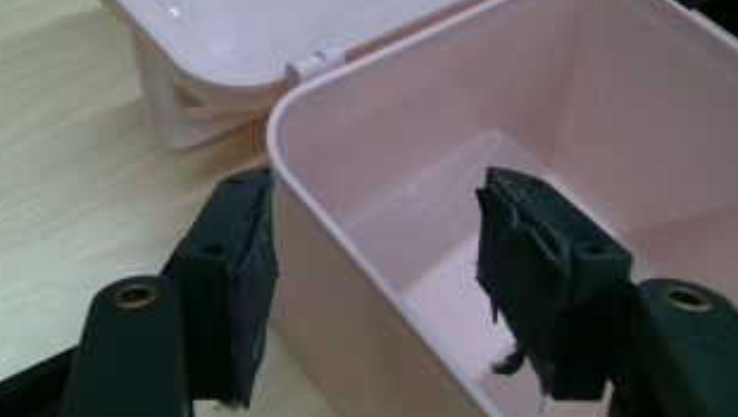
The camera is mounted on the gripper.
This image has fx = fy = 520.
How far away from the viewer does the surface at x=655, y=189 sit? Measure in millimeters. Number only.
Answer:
298
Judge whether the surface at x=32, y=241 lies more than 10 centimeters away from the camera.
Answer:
Yep.
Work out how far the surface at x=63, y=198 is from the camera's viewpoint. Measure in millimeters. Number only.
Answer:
258
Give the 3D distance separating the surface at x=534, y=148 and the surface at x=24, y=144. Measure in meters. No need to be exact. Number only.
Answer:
0.31
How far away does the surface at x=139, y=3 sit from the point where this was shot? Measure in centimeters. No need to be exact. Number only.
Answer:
21
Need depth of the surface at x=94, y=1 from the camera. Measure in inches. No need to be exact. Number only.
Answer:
13
